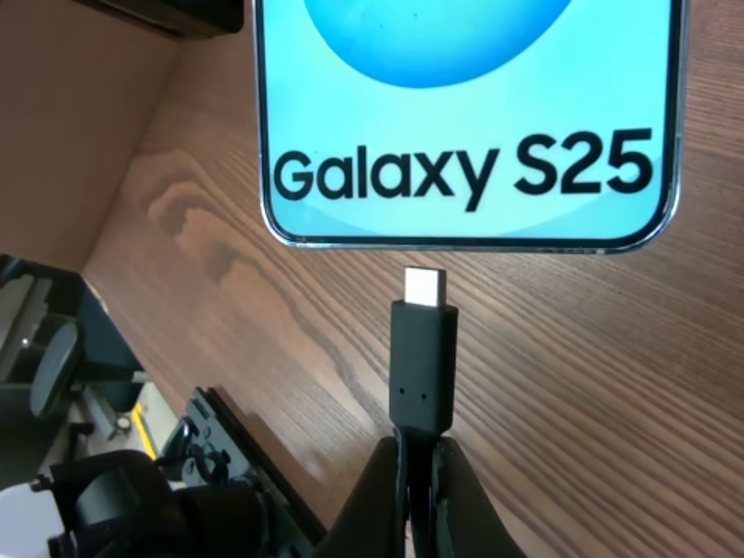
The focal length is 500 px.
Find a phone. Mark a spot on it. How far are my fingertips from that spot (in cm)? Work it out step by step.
Where the fingertips would meet: pixel (418, 462), depth ≈ 9.5 cm
Phone: pixel (471, 121), depth ≈ 7.5 cm
Forward = object depth - fingertip depth = 7.5 - 9.5 = -2.0 cm
Right of the fingertips ≈ 0.8 cm
Down from the fingertips ≈ -5.8 cm
Straight-line distance = √(forward² + right² + down²) = √((-2.0)² + 0.8² + (-5.8)²) = 6.2 cm
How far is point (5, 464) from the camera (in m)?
2.139
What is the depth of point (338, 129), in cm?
8.4
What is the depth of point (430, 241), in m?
0.081
